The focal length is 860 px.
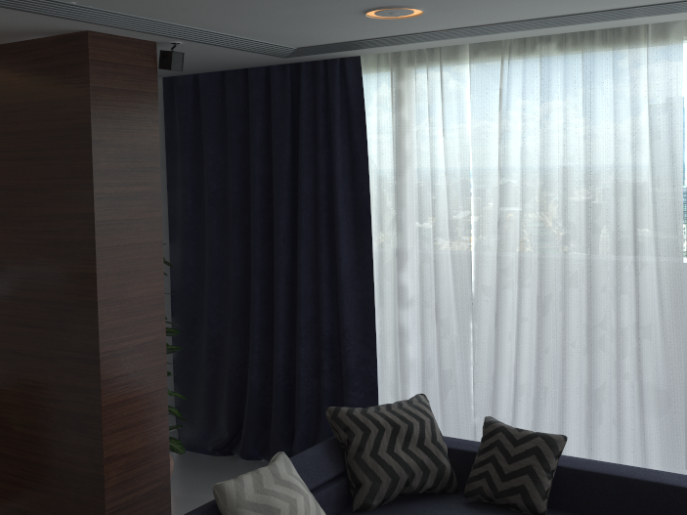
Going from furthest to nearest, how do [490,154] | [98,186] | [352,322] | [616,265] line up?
[352,322]
[490,154]
[616,265]
[98,186]

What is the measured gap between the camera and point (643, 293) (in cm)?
439

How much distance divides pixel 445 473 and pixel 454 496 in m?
0.13

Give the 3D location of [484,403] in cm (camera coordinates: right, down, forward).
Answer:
(79, 82, 494)

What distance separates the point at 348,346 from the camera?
5.24 meters

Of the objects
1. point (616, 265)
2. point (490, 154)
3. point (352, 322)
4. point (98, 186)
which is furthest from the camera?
point (352, 322)

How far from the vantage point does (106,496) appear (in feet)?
13.5

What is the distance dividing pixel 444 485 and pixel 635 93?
213cm

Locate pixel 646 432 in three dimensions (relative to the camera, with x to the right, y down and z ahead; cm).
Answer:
(152, 88, 444)

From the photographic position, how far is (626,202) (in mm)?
4432

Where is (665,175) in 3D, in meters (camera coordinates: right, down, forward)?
(1.59, -0.41, 4.32)

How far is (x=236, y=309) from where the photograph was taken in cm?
567

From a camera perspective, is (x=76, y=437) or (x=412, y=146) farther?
(x=412, y=146)

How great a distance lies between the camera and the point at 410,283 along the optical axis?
5103 millimetres

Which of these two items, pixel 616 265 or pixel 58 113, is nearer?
pixel 58 113

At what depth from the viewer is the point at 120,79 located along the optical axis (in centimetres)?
410

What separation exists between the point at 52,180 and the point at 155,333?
0.92m

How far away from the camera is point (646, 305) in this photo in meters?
4.41

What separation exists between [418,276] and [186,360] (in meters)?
1.86

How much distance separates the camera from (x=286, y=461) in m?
3.61

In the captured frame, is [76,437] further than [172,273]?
No

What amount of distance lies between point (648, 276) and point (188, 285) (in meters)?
2.98

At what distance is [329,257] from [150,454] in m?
1.63
